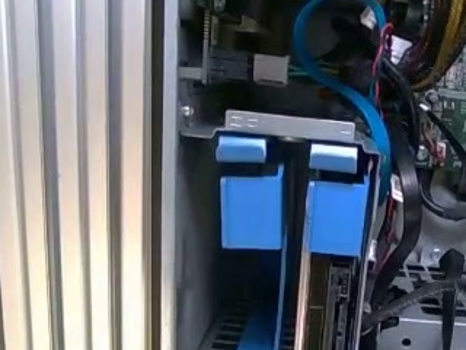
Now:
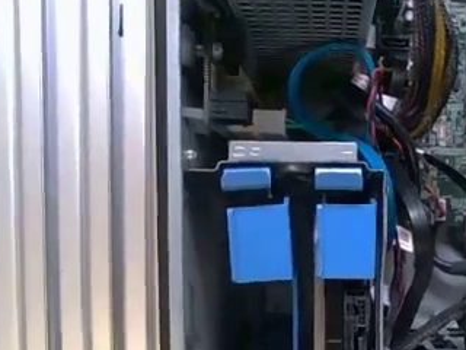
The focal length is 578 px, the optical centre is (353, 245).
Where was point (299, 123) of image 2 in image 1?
[302, 69]
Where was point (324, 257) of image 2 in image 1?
[312, 233]
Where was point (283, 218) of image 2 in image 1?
[275, 189]
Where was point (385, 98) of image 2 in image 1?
[395, 44]
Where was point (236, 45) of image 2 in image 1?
out of view
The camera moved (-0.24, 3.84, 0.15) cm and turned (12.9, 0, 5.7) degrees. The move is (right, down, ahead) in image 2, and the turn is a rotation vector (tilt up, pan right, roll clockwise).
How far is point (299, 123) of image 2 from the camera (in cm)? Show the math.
Match in image 1: (302, 69)
Lens distortion: small
Without the rotation = (302, 69) rotated by (-12.9, 0, -5.7) degrees = (294, 210)
Parallax in y = 210 - 123 = 87 px
Pixels from centre = 210 - 245 = -35 px
Depth = (focal length · move down - pixels from centre · move ahead) / parallax = (578 · 3.84 - (-35) · 0.15) / 87 = (2219.52 - (-5.25)) / 87 = 2224.77 / 87 = 25.6 cm
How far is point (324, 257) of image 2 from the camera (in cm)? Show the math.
Match in image 1: (312, 233)
Lens distortion: small
Without the rotation = (312, 233) rotated by (-12.9, 0, -5.7) degrees = (317, 369)
Parallax in y = 369 - 257 = 112 px
Pixels from centre = 369 - 245 = 124 px
Depth = (focal length · move down - pixels from centre · move ahead) / parallax = (578 · 3.84 - 124 · 0.15) / 112 = (2219.52 - 18.6) / 112 = 2200.92 / 112 = 19.7 cm
